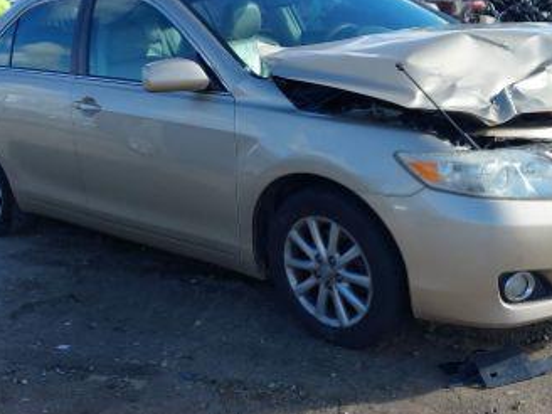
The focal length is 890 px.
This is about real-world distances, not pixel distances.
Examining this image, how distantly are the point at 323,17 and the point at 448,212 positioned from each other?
182 centimetres

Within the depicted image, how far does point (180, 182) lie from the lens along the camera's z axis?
176 inches

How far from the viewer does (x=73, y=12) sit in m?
5.15

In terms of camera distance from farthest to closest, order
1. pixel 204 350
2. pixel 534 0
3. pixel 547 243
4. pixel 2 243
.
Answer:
pixel 534 0 > pixel 2 243 > pixel 204 350 > pixel 547 243

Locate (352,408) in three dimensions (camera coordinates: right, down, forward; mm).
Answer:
(309, 814, 3631)

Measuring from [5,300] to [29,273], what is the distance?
40 centimetres

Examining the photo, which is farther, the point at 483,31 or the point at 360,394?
the point at 483,31

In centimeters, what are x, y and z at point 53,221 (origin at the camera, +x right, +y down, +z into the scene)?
(-162, 10, 641)

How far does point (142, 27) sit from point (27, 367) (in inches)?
73.1

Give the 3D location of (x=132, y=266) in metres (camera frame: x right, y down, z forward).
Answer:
(-0.87, 0.36, 5.39)

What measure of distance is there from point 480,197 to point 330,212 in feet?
2.22

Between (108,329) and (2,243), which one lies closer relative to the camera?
(108,329)

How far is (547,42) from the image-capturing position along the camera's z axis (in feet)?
13.8

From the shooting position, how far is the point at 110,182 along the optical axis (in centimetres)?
490

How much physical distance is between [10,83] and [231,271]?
183 centimetres

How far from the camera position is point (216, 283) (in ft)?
16.4

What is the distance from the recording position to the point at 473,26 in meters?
4.91

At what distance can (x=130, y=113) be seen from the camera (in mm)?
4639

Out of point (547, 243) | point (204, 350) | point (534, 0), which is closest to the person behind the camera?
point (547, 243)

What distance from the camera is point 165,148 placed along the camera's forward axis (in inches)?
177

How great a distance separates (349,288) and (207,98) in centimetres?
114

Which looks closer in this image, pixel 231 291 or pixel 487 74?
pixel 487 74

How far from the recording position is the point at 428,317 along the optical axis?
376cm
